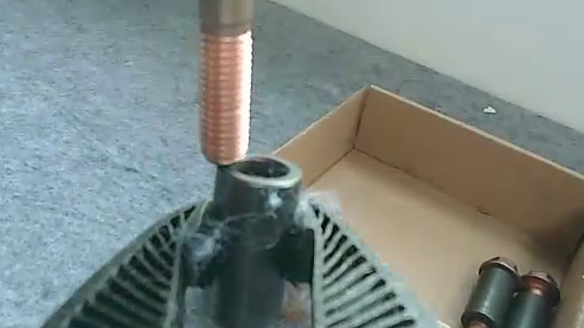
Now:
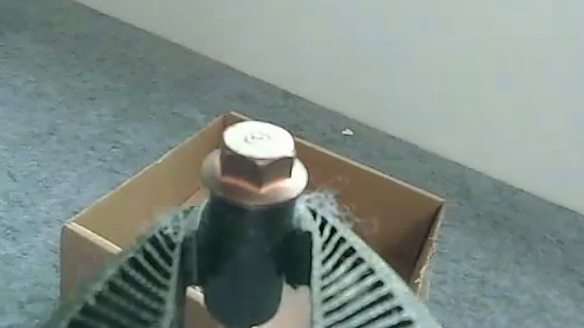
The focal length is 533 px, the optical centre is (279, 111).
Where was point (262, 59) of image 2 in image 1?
[396, 32]
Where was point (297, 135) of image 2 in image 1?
[437, 111]
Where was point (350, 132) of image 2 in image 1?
[492, 110]
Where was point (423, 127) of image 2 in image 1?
[580, 107]
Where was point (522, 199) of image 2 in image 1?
out of view
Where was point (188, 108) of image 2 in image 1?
[322, 81]
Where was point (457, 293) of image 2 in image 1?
out of view
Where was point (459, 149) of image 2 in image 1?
out of view
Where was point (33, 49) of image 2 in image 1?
[176, 22]
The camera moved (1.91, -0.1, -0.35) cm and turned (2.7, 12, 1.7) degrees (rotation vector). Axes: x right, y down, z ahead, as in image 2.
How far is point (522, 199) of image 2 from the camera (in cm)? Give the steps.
Same point in image 1: out of view, so can't triangulate
Depth by eye ≈ 43.7 cm
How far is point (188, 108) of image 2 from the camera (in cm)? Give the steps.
Same point in image 1: (322, 81)
Lens distortion: small
Corrected for the turn = (322, 81) rotated by (-2.7, -12, -1.7) degrees = (209, 107)
Shift in x = 209 - 188 = 21 px
Pixels from centre = 209 - 279 = -70 px
Depth = (focal length × move right - pixels from centre × move ahead) / shift = (533 × 1.91 - (-70) × (-0.35)) / 21 = (1018.03 - 24.5) / 21 = 993.53 / 21 = 47.3 cm
